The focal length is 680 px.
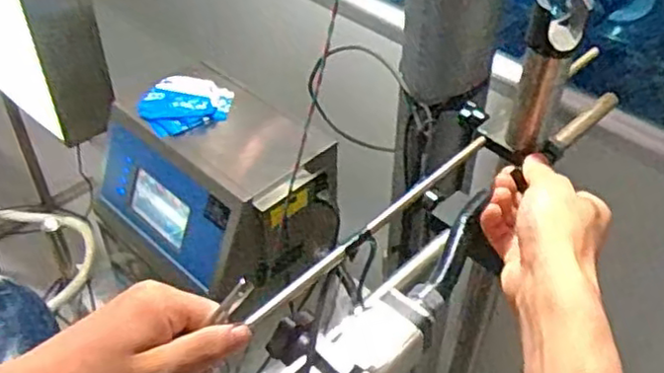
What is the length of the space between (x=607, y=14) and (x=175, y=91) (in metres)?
0.755

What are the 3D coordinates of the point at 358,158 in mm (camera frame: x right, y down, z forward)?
(44, -47, 1126)

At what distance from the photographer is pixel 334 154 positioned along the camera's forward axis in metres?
1.134

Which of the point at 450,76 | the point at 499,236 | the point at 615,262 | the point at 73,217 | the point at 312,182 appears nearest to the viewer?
the point at 499,236

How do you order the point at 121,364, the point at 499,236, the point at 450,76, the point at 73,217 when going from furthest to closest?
the point at 73,217 > the point at 450,76 > the point at 499,236 > the point at 121,364

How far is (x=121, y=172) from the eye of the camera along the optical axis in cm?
128.2

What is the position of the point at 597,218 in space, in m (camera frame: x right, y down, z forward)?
(0.170, 0.021, 0.434)

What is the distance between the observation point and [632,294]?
102.1 centimetres

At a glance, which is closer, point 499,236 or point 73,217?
point 499,236

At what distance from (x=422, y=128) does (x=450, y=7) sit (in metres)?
0.149

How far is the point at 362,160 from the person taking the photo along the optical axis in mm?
1127

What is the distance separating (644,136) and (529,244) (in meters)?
0.583

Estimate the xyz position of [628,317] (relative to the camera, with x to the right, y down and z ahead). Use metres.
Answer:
(0.459, 0.203, 1.048)

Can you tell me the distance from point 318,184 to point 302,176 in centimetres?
3.4

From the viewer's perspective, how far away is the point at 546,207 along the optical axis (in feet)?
1.387

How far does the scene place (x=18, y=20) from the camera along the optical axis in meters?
1.848

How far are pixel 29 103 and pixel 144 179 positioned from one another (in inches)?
39.72

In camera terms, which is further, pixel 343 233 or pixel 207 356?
pixel 343 233

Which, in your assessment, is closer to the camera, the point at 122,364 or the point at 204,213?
the point at 122,364

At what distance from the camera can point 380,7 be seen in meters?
1.186

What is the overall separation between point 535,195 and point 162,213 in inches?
36.64

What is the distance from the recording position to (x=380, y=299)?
1.847 ft

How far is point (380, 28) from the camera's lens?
3.819 ft
